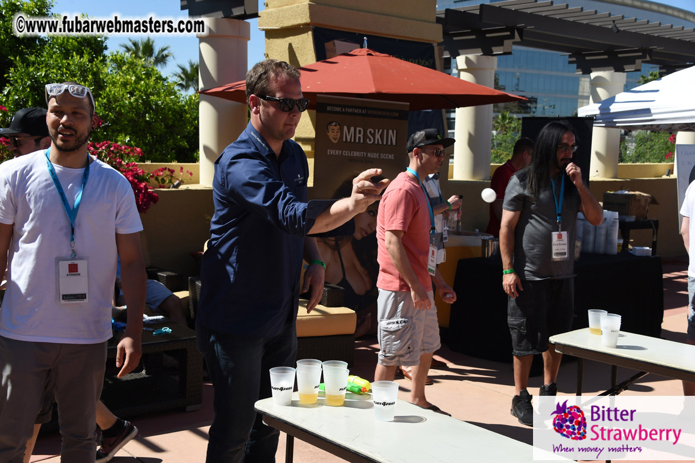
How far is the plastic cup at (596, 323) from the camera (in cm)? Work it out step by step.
Endpoints: (597, 309), (597, 334)
Actual span ≈ 14.8 cm
Span in the image = 334 - 309 = 25 px
Focal length ≈ 620 px
Depth = focal length * actual span / span in the image = 620 * 14.8 / 25 = 367.0 cm
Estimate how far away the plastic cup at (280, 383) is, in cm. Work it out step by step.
Endpoints: (282, 366), (282, 405)
Actual span ≈ 14.2 cm
Span in the image = 405 - 366 = 39 px
Depth = focal length * actual span / span in the image = 620 * 14.2 / 39 = 225.7 cm
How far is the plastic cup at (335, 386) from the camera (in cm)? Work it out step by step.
Endpoints: (334, 360), (339, 406)
Actual span ≈ 16.9 cm
Span in the image = sqrt((339 - 334)^2 + (406 - 360)^2) = 46 px
Depth = focal length * actual span / span in the image = 620 * 16.9 / 46 = 227.8 cm
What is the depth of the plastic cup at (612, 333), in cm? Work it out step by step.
Endpoints: (611, 313), (609, 347)
Actual span ≈ 18.7 cm
Span in the image = sqrt((611 - 609)^2 + (347 - 313)^2) = 34 px
Depth = focal length * actual span / span in the image = 620 * 18.7 / 34 = 341.0 cm
